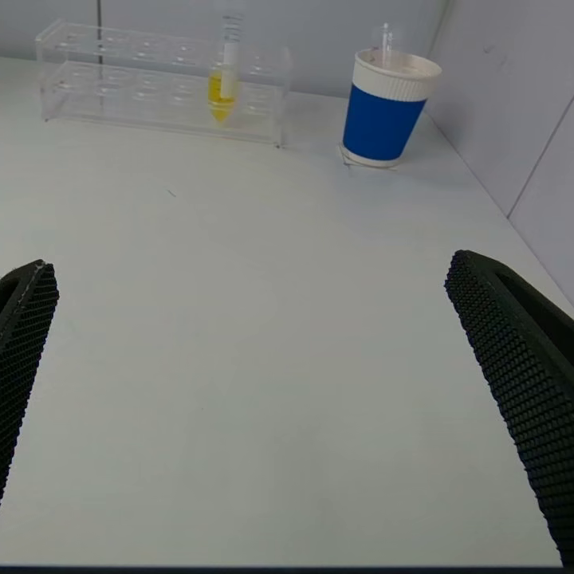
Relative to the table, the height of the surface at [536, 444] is 141 mm.
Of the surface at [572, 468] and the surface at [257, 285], the surface at [572, 468] is higher.
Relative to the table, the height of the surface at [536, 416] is 145 mm.
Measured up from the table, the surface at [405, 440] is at 0 mm.
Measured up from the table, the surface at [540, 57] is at 116 mm.
